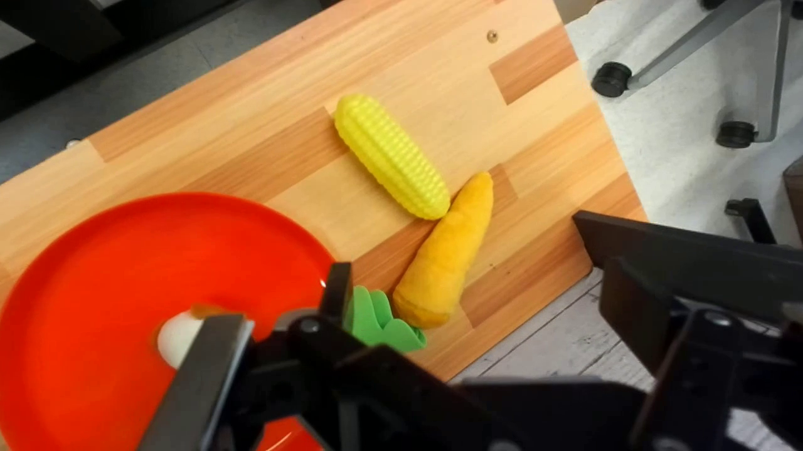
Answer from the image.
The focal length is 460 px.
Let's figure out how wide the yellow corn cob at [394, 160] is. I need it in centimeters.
roughly 3.0 centimeters
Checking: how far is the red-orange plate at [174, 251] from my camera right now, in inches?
roughly 10.3 inches
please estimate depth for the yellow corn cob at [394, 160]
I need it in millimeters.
roughly 259 millimeters
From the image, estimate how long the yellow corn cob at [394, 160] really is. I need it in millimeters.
roughly 90 millimeters
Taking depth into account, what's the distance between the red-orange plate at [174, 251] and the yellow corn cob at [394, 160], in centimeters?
roughly 13.5 centimeters
